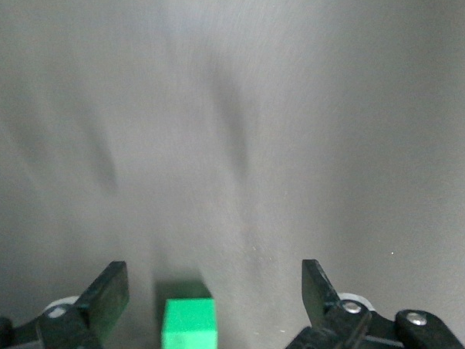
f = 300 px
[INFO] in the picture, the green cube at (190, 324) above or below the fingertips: below
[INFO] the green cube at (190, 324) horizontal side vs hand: left
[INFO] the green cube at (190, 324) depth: 20.5 cm
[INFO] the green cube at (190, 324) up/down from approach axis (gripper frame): 5.0 cm down
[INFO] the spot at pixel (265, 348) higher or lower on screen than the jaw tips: lower
